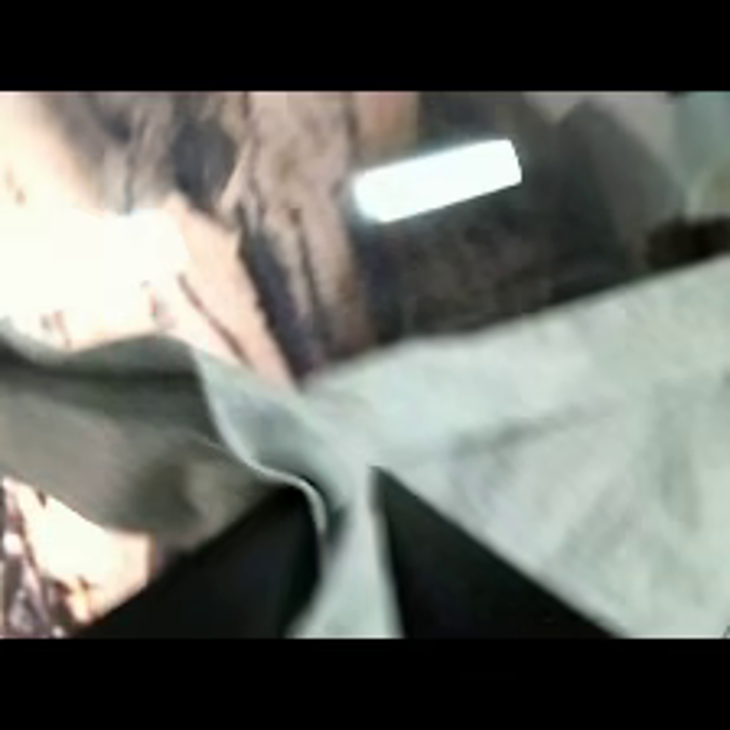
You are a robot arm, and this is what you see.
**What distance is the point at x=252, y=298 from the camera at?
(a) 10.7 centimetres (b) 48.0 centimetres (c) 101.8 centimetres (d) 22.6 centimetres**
(b)

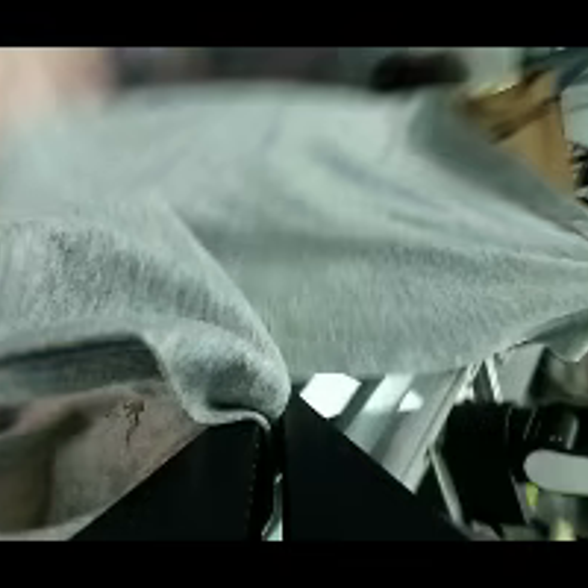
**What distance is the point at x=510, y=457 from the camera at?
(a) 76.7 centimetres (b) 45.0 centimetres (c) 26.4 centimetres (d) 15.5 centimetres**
(a)

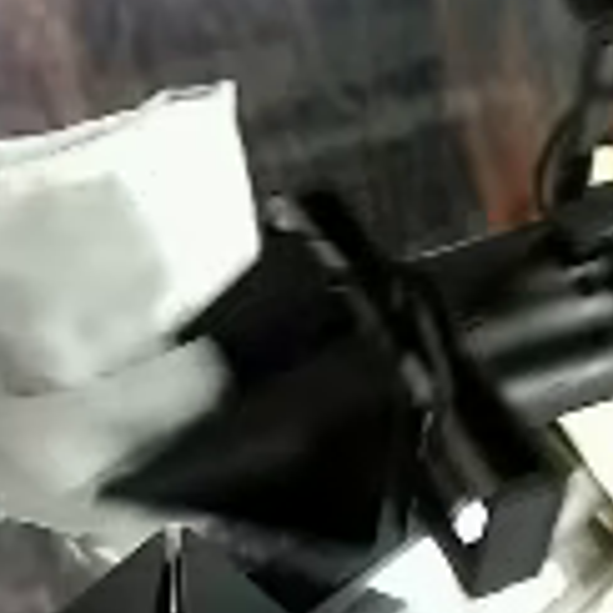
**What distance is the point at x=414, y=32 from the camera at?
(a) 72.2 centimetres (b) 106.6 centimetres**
(a)

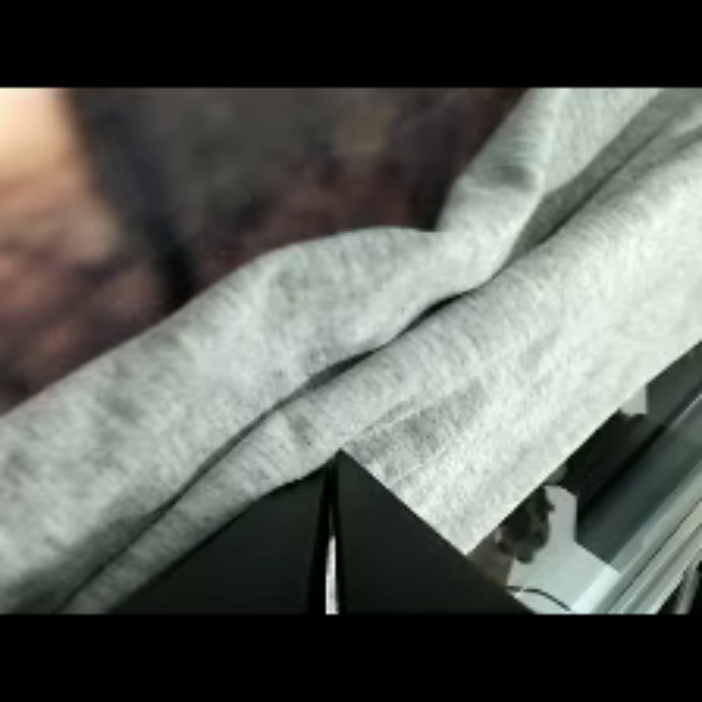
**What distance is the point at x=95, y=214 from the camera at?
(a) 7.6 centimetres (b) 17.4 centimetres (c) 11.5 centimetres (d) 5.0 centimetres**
(c)

